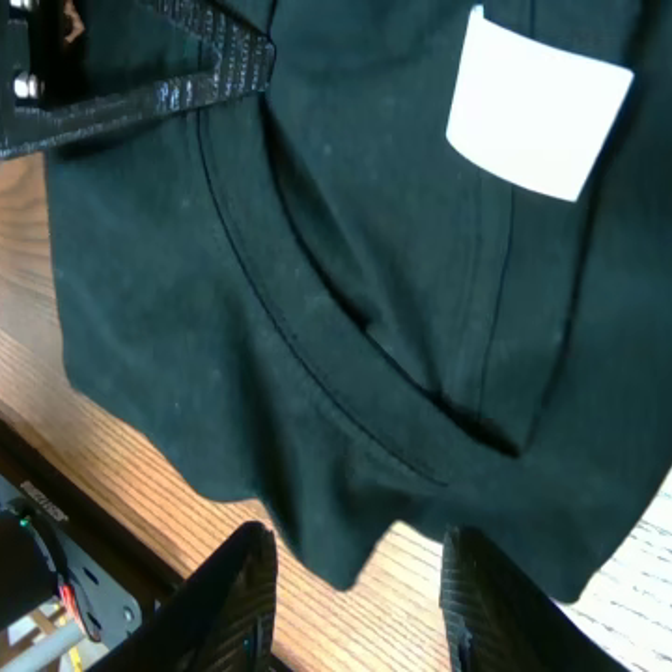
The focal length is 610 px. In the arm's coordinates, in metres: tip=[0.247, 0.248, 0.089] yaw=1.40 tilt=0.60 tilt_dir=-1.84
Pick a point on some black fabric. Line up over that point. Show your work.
Black fabric: at (396, 342)
Spot straight below the gripper: (542, 365)
Offset right in the image ≈ -0.046 m
Offset up in the image ≈ -0.004 m
Image right, in the arm's axes = (cos(yaw), sin(yaw)) = (cos(1.40), sin(1.40)) = (0.170, 0.985)
Image up, in the arm's axes = (-sin(yaw), cos(yaw)) = (-0.985, 0.170)
Move = offset right × image right + offset up × image up = -0.046 × (0.170, 0.985) + (-0.004) × (-0.985, 0.170) = (-0.004, -0.046) m
Target = tip + move = (0.247, 0.248) + (-0.004, -0.046) = (0.243, 0.202) m
Length of the move = √((-0.004)² + (-0.046)²) = 0.046 m
Already lined up (within 0.02 m)? 0.046 ≥ 0.02, so no
